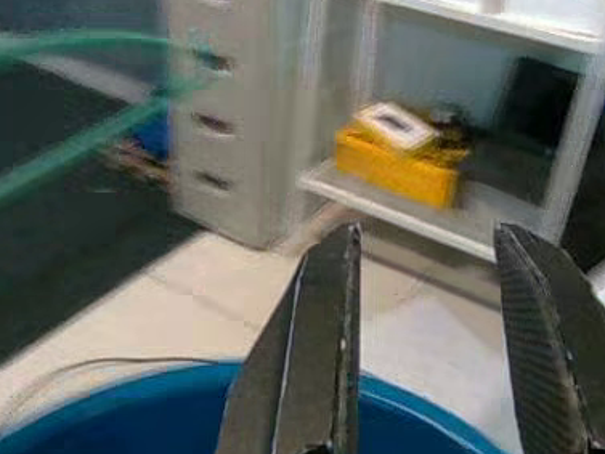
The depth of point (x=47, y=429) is 304 millimeters.
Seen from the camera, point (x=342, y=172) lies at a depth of 1322 millimeters.
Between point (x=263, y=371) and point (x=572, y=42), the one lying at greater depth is point (x=572, y=42).
